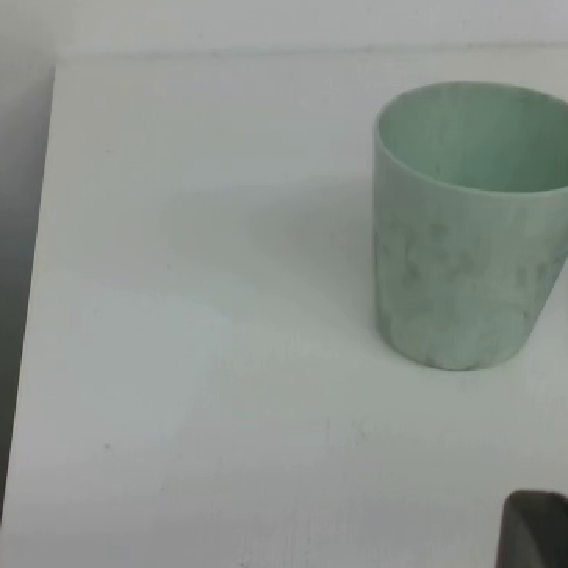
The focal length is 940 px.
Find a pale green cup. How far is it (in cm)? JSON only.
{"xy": [484, 219], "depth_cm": 30.9}
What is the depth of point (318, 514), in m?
0.316
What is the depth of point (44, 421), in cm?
35.3
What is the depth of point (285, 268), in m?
0.430
